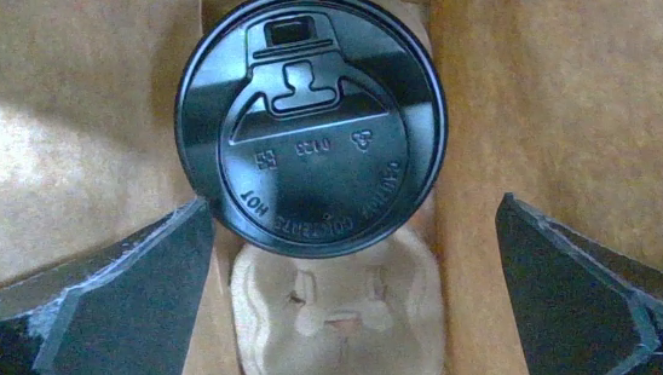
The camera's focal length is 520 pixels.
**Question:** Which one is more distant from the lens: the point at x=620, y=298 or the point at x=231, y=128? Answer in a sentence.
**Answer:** Seen from the camera, of the point at x=620, y=298 and the point at x=231, y=128 the further one is the point at x=231, y=128.

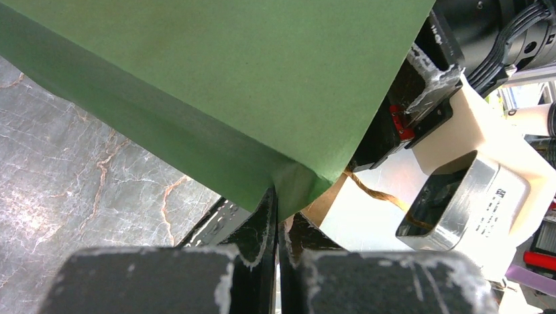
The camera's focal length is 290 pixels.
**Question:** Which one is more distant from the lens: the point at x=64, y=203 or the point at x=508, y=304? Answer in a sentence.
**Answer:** Seen from the camera, of the point at x=64, y=203 and the point at x=508, y=304 the further one is the point at x=508, y=304.

